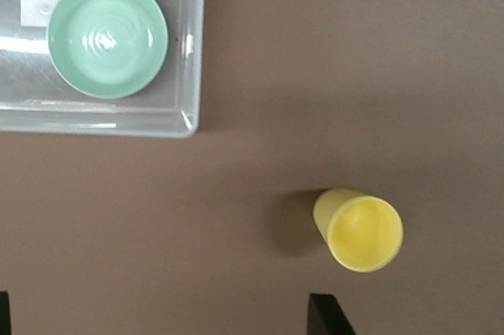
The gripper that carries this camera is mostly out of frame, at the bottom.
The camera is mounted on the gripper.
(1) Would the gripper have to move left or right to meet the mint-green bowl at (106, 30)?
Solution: left
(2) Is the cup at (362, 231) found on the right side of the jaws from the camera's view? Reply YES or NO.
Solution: YES
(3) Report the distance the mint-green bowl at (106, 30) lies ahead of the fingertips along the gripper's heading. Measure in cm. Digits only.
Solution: 39.2
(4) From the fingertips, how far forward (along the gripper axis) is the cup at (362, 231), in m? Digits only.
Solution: 0.375
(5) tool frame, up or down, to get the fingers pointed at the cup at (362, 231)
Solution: down
